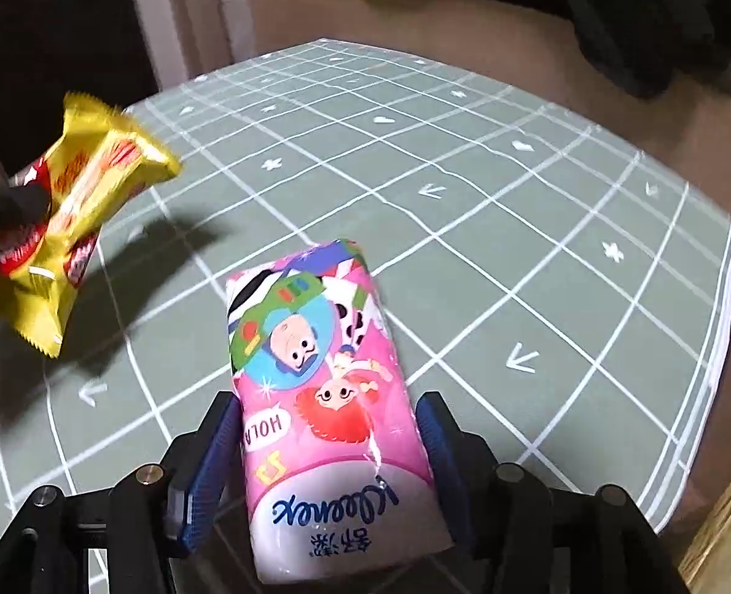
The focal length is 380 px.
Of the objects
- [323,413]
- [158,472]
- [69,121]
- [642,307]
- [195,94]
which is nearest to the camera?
[158,472]

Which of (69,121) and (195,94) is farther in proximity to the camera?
(195,94)

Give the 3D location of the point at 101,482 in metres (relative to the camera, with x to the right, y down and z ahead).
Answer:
(-0.096, 0.070, 0.103)

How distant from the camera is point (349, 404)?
100 mm

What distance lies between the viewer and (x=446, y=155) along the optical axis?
0.762ft

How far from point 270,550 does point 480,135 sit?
0.274m

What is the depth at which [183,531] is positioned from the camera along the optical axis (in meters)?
0.060

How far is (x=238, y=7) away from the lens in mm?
591

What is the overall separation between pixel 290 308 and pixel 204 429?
0.157 ft

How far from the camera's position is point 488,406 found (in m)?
0.125

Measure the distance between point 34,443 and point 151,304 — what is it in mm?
89

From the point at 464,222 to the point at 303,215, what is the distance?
0.084m

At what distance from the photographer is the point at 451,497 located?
0.078m

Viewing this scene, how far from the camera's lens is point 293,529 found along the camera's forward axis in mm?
80

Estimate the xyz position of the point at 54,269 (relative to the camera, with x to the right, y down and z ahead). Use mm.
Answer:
(-117, -11, 108)

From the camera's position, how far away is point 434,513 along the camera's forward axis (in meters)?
0.084

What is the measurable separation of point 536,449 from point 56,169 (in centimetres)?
22.7

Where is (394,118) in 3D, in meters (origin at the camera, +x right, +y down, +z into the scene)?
(0.025, -0.138, 0.272)

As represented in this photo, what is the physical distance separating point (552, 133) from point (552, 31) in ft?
0.395

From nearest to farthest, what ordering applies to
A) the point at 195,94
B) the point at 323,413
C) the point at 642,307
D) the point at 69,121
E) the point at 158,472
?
the point at 158,472
the point at 323,413
the point at 69,121
the point at 642,307
the point at 195,94

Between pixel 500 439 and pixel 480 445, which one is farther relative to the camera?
pixel 500 439

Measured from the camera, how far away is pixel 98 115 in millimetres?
130

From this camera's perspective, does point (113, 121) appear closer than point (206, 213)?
Yes
